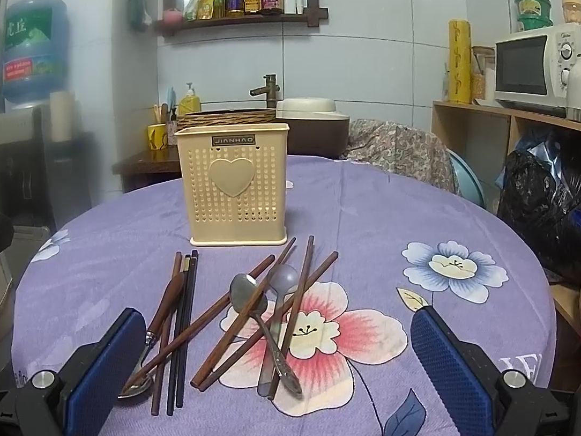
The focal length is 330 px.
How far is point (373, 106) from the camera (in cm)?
137.5
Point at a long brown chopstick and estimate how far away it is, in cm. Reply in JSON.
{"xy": [242, 318], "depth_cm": 28.7}
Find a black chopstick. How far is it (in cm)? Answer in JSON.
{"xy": [194, 255], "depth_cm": 40.3}
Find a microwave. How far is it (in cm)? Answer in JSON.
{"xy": [537, 59], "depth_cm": 66.2}
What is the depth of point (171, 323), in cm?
28.7
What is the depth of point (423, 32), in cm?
122.8
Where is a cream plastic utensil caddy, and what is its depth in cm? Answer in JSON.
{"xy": [233, 165], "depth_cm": 39.8}
